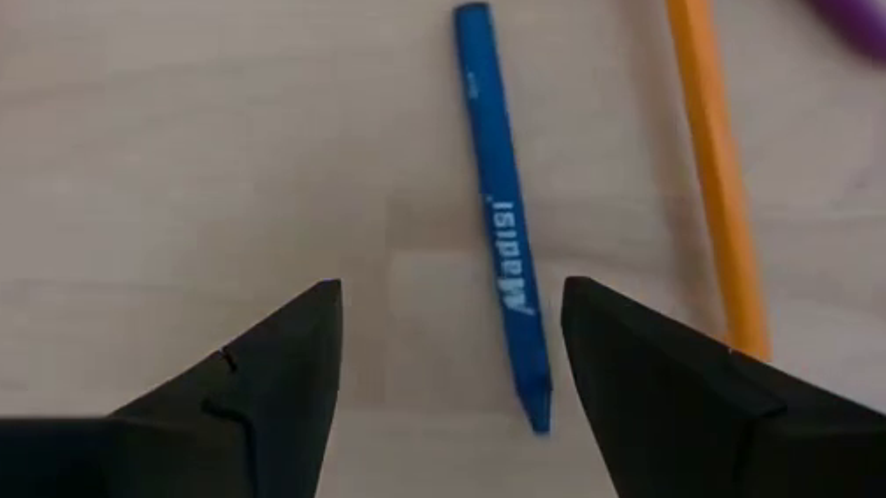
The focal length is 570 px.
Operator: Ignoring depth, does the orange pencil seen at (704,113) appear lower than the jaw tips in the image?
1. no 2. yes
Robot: 1.
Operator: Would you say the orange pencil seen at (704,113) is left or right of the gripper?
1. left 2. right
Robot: 2.
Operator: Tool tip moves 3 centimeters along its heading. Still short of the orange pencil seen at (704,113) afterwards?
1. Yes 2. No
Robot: 2.
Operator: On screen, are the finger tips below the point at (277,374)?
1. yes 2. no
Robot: 2.
